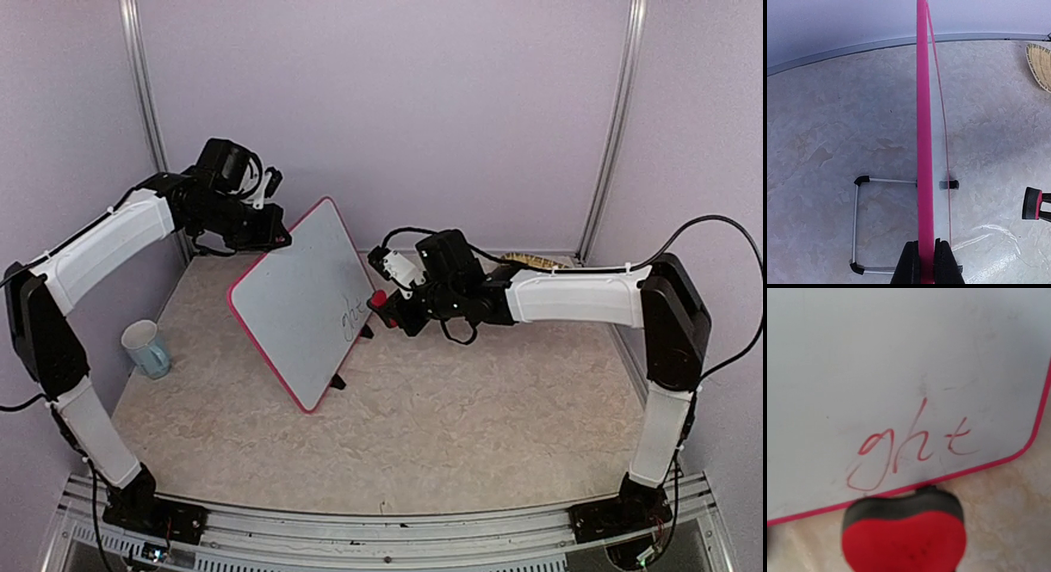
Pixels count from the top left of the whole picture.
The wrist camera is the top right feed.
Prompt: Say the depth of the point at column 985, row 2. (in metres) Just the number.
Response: 0.421

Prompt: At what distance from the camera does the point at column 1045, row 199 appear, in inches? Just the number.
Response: 8.8

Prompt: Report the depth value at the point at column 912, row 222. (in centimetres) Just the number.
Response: 34.1

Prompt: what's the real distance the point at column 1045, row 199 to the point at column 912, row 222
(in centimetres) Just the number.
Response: 20.9

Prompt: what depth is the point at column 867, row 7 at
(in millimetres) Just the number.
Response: 354

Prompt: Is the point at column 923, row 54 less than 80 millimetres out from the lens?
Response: No

